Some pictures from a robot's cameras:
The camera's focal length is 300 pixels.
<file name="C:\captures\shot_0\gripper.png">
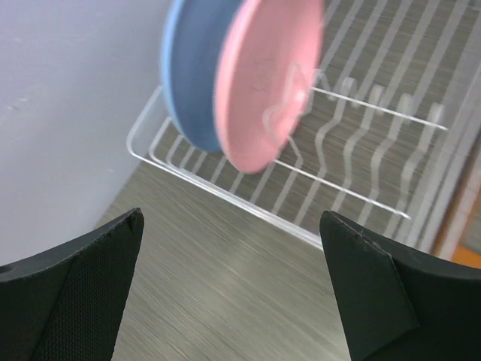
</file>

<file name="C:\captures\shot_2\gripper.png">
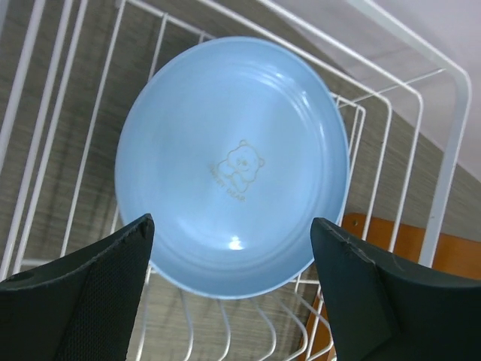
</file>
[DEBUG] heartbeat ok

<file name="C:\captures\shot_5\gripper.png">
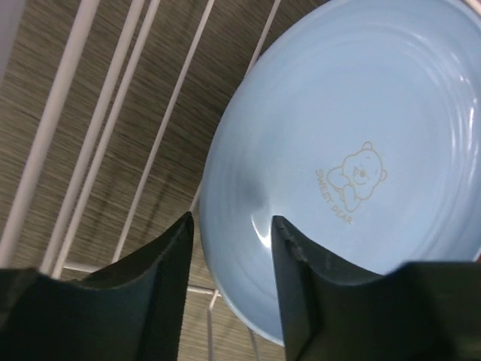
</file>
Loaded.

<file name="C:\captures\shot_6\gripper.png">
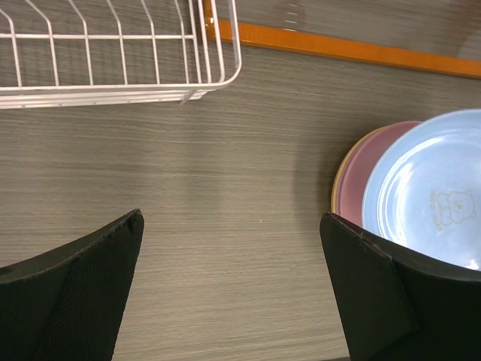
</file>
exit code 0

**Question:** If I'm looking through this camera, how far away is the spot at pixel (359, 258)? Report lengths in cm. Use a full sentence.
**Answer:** Measured from the camera, the spot at pixel (359, 258) is 10.5 cm away.

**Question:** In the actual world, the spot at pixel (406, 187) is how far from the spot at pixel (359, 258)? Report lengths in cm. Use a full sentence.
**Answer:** Measured point to point, the spot at pixel (406, 187) and the spot at pixel (359, 258) are 22.8 cm apart.

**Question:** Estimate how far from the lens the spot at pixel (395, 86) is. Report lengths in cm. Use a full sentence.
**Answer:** The camera sees the spot at pixel (395, 86) at a depth of 39.4 cm.

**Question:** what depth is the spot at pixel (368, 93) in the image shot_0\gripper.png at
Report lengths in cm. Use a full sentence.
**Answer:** From where the picture was taken, the spot at pixel (368, 93) in the image shot_0\gripper.png is about 37.6 cm away.

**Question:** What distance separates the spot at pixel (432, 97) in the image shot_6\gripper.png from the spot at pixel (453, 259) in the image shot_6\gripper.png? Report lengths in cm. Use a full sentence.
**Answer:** In the real scene, the spot at pixel (432, 97) in the image shot_6\gripper.png and the spot at pixel (453, 259) in the image shot_6\gripper.png are separated by 23.2 cm, point to point.

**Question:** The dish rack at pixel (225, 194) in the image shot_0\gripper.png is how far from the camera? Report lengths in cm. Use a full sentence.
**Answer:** The distance between the lens and the dish rack at pixel (225, 194) in the image shot_0\gripper.png is 38.7 cm.

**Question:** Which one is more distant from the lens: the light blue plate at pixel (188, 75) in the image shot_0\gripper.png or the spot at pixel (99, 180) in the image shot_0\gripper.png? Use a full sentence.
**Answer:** Between the light blue plate at pixel (188, 75) in the image shot_0\gripper.png and the spot at pixel (99, 180) in the image shot_0\gripper.png, the object deeper in the scene is the spot at pixel (99, 180) in the image shot_0\gripper.png.

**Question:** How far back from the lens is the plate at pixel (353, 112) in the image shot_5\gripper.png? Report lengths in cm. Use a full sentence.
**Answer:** The estimated depth of the plate at pixel (353, 112) in the image shot_5\gripper.png from the camera is 16.4 cm.

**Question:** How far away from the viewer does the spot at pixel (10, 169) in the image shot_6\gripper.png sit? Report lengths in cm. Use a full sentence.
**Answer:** By my estimate, the spot at pixel (10, 169) in the image shot_6\gripper.png is 27.4 cm from the camera.

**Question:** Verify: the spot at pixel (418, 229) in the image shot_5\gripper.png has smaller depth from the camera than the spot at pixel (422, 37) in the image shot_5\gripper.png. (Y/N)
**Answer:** N

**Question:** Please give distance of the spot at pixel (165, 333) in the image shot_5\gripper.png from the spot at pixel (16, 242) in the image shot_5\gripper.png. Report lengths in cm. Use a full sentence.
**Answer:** The Euclidean distance from the spot at pixel (165, 333) in the image shot_5\gripper.png to the spot at pixel (16, 242) in the image shot_5\gripper.png measures 11.6 cm.

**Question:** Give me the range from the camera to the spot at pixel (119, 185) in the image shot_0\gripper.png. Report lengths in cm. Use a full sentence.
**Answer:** The distance between the lens and the spot at pixel (119, 185) in the image shot_0\gripper.png is 43.8 cm.

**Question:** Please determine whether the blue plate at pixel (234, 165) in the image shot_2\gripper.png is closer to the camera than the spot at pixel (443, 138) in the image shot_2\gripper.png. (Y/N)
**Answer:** Y

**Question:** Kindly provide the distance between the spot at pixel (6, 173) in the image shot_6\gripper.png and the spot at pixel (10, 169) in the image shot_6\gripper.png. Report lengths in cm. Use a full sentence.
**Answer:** The Euclidean distance from the spot at pixel (6, 173) in the image shot_6\gripper.png to the spot at pixel (10, 169) in the image shot_6\gripper.png measures 0.5 cm.

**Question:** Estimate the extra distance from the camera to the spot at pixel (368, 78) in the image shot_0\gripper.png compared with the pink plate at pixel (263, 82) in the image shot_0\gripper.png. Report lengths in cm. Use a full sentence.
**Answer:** Along the optical axis, the spot at pixel (368, 78) in the image shot_0\gripper.png lies beyond the pink plate at pixel (263, 82) in the image shot_0\gripper.png by 9.8 cm.

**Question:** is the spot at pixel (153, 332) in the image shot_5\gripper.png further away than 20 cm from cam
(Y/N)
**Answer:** N

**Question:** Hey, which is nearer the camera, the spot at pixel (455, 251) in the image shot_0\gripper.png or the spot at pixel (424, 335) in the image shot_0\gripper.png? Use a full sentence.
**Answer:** Of the spot at pixel (455, 251) in the image shot_0\gripper.png and the spot at pixel (424, 335) in the image shot_0\gripper.png, the shallower in depth is the spot at pixel (424, 335) in the image shot_0\gripper.png.

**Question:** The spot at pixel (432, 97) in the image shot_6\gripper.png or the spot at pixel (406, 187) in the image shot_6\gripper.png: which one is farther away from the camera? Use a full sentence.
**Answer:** Between the spot at pixel (406, 187) in the image shot_6\gripper.png and the spot at pixel (432, 97) in the image shot_6\gripper.png, the one that lies farther from the camera is the spot at pixel (432, 97) in the image shot_6\gripper.png.

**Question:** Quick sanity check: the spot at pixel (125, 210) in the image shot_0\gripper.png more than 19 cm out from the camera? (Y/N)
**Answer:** Y

